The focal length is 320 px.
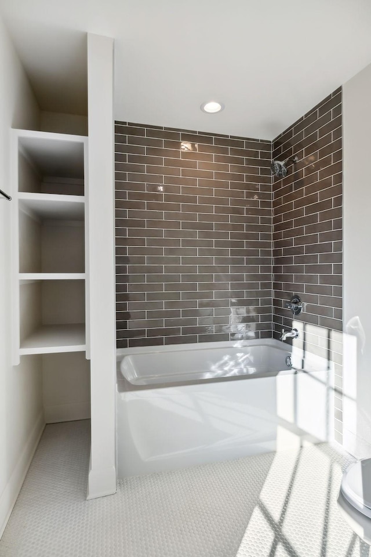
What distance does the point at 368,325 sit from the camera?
2.09 m

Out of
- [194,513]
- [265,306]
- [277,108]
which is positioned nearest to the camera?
[194,513]

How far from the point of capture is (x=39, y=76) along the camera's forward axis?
220 centimetres

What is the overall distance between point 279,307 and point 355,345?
0.98m

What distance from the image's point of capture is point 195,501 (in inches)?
70.1

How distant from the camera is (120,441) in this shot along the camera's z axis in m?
1.96

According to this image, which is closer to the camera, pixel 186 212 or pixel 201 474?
pixel 201 474

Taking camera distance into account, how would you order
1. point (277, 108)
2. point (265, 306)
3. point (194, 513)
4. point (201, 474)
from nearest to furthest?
point (194, 513)
point (201, 474)
point (277, 108)
point (265, 306)

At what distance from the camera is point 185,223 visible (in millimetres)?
2959

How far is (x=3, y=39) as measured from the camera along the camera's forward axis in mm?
1688

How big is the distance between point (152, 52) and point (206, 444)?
2.49m

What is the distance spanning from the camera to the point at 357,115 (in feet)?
7.11

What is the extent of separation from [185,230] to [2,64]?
174 cm

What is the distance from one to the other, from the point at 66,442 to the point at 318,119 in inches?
124

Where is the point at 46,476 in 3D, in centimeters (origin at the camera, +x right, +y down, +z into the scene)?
(-87, 124, 201)

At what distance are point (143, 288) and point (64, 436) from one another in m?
1.33

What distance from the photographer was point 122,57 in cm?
199

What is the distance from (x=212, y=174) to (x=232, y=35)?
4.17 ft

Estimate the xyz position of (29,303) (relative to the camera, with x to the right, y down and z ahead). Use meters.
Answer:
(-1.08, 0.17, 2.22)

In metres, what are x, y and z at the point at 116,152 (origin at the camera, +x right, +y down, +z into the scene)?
(-0.59, -1.08, 2.78)

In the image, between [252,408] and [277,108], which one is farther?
[277,108]

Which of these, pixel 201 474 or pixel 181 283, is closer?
pixel 201 474

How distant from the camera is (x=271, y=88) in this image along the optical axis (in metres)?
2.33
